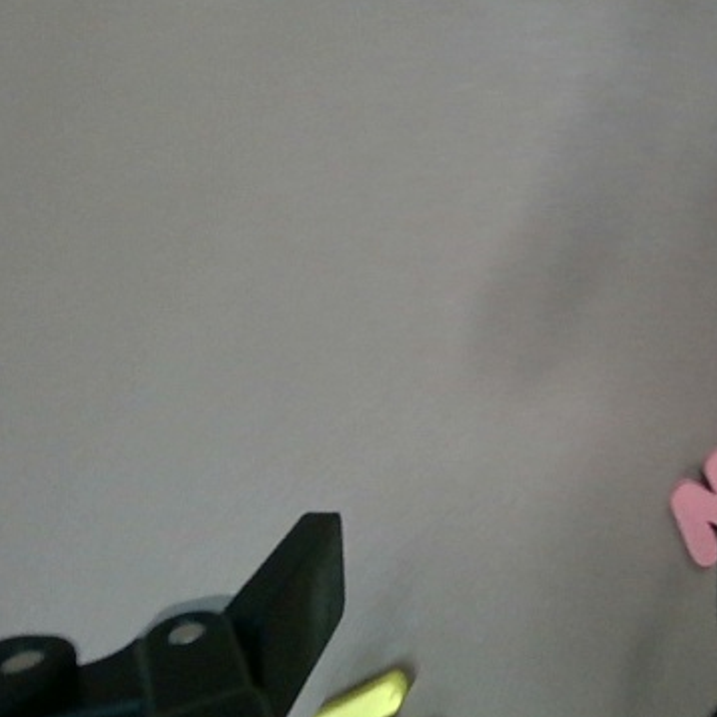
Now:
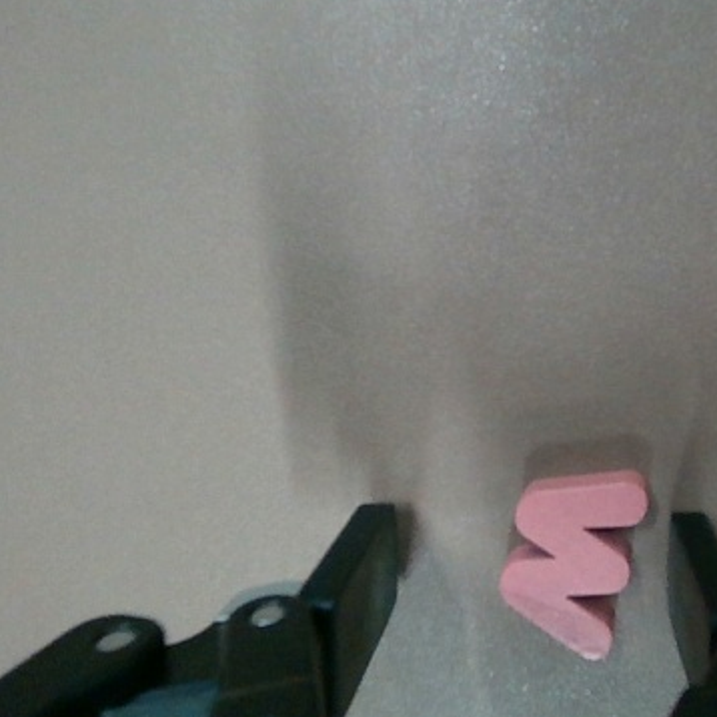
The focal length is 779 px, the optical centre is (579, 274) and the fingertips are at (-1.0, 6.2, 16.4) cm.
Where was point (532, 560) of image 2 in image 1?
[699, 490]
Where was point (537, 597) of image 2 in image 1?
[691, 515]
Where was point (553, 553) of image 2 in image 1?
[716, 492]
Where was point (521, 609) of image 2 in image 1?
[678, 520]
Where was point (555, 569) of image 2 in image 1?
[712, 501]
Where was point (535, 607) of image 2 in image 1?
[687, 521]
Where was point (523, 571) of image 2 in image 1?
[690, 494]
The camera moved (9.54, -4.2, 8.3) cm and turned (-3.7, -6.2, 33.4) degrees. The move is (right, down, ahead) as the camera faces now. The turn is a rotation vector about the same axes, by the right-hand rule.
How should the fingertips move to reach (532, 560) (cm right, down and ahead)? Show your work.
Same point in image 1: (699, 490)
Lens distortion: small
With the camera's turn undone = (699, 490) rotated by (3.7, 6.2, -33.4) degrees = (868, 318)
Parallax in x = 868 - 532 = 336 px
Pixels from centre = 868 - 579 = 289 px
Depth = (focal length * move right - pixels from centre * move ahead) / parallax = (779 * 9.54 - 289 * 8.3) / 336 = (7431.66 - 2398.7) / 336 = 5032.96 / 336 = 15.0 cm
Right of the camera = (x - centre x) * depth / focal length = (532 - 579) * 15.0 / 779 = -0.9 cm
Down from the camera = (y - centre y) * depth / focal length = (560 - 274) * 15.0 / 779 = 5.5 cm
Offset = (right, down, depth) - fingertips = (-0.9, 5.5, 15.0) - (-1.0, 6.2, 16.4) = (0.1, -0.7, -1.4) cm
Between the fingers? yes
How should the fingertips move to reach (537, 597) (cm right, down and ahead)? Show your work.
Same point in image 1: (691, 515)
Lens distortion: small
With the camera's turn undone = (691, 515) rotated by (3.7, 6.2, -33.4) degrees = (875, 344)
Parallax in x = 875 - 537 = 338 px
Pixels from centre = 875 - 579 = 296 px
Depth = (focal length * move right - pixels from centre * move ahead) / parallax = (779 * 9.54 - 296 * 8.3) / 338 = (7431.66 - 2456.8) / 338 = 4974.86 / 338 = 14.7 cm
Right of the camera = (x - centre x) * depth / focal length = (537 - 579) * 14.7 / 779 = -0.8 cm
Down from the camera = (y - centre y) * depth / focal length = (597 - 274) * 14.7 / 779 = 6.1 cm
Offset = (right, down, depth) - fingertips = (-0.8, 6.1, 14.7) - (-1.0, 6.2, 16.4) = (0.2, -0.1, -1.7) cm
Between the fingers? yes
